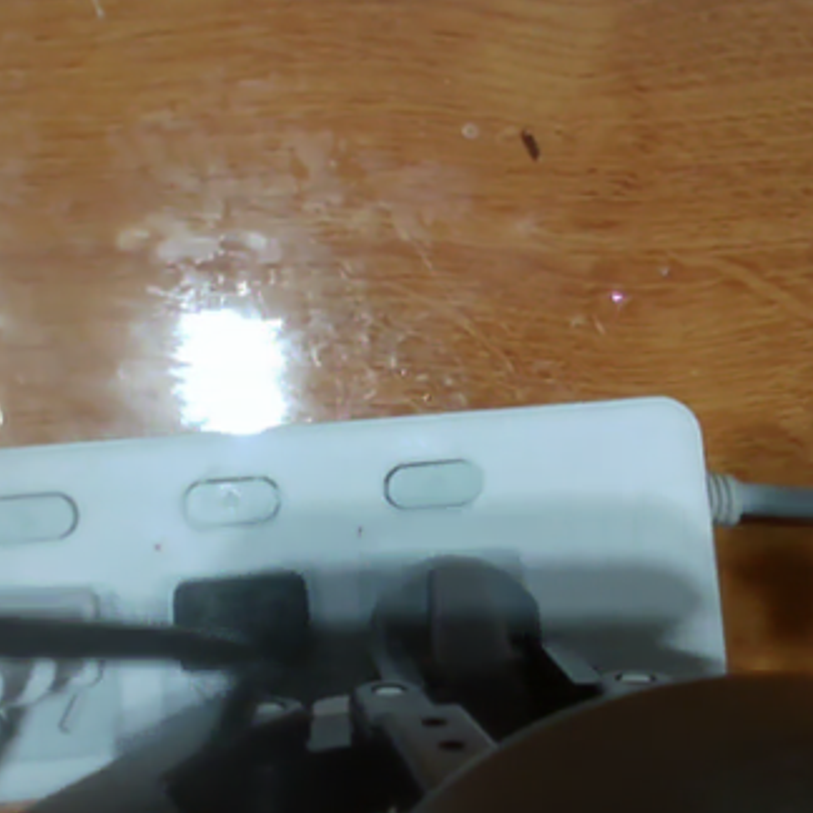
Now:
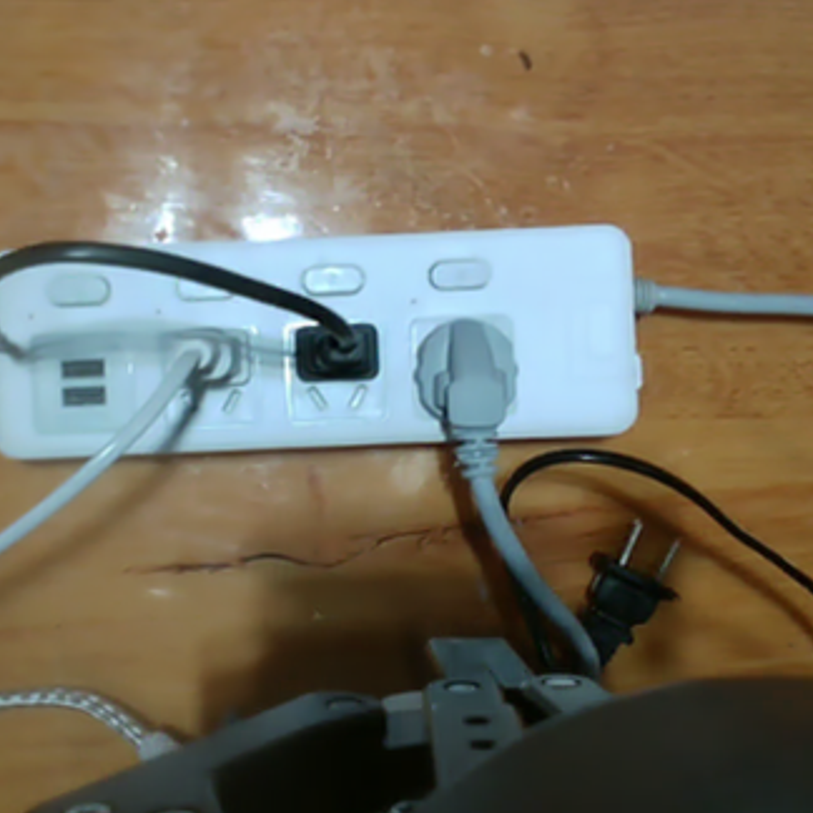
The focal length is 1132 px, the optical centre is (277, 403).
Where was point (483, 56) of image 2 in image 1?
[466, 140]
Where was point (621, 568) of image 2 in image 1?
out of view
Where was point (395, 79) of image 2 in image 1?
[336, 177]
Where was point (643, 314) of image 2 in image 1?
[724, 527]
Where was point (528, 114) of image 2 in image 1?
[537, 223]
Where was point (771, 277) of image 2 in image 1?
out of view
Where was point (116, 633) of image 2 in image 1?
out of view
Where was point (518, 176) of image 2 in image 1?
[526, 317]
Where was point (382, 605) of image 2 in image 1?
out of view
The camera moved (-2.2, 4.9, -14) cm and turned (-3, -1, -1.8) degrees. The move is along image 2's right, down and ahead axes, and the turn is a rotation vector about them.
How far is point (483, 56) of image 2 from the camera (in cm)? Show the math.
Match in image 1: (466, 140)
Lens distortion: small
Without the rotation = (466, 140) rotated by (3, 1, 1.8) degrees = (498, 82)
Shift in y = 82 - 56 = 26 px
Pixels from centre = 82 - 403 = -321 px
Depth = (focal length * move down - pixels from centre * move ahead) / shift = (1132 * 4.9 - (-321) * (-14)) / 26 = (5546.8 - 4494) / 26 = 1052.8 / 26 = 40.5 cm
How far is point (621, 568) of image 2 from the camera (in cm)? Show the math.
Match in image 1: out of view, so can't triangulate
Depth by eye: about 39.1 cm
